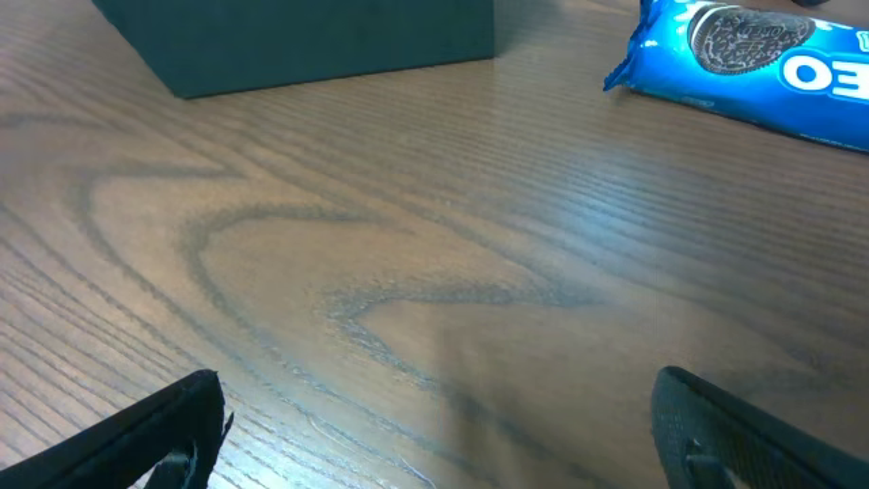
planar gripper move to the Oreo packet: right: 5.6 inches, up: 2.4 inches
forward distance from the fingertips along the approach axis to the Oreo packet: 5.0 inches
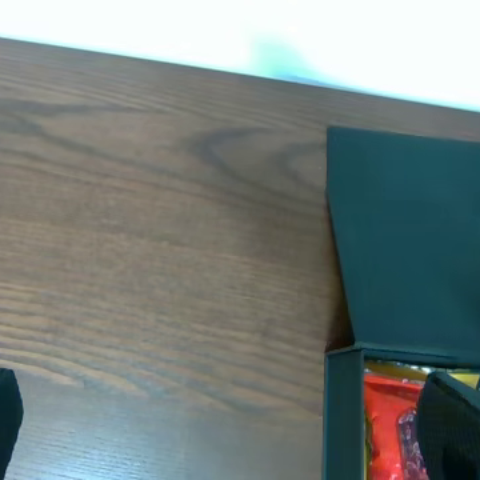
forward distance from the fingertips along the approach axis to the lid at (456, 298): 9.3 inches
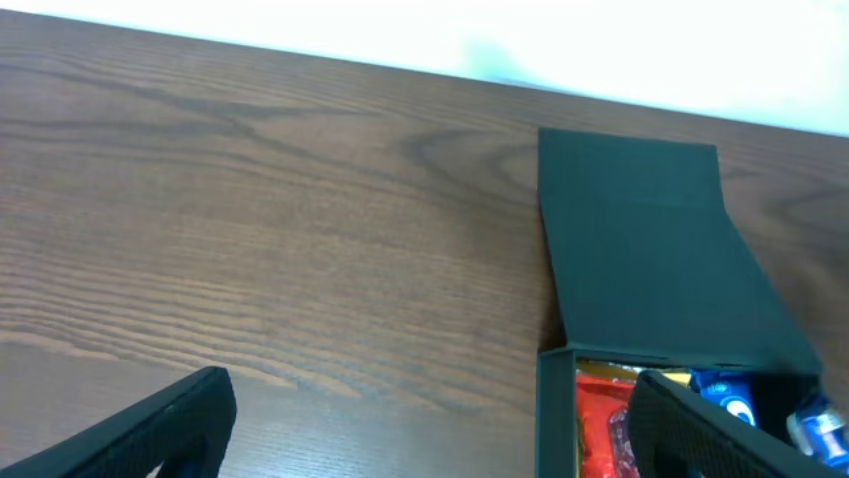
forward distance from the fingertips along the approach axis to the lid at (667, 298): 9.3 inches
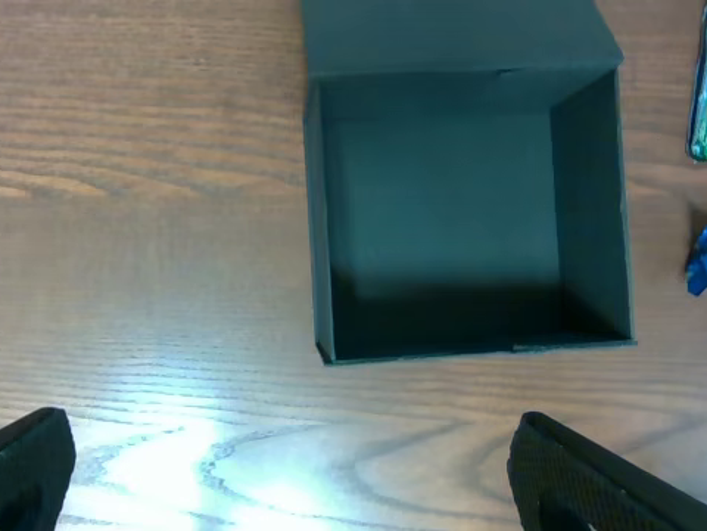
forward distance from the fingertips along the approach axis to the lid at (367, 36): 10.8 inches
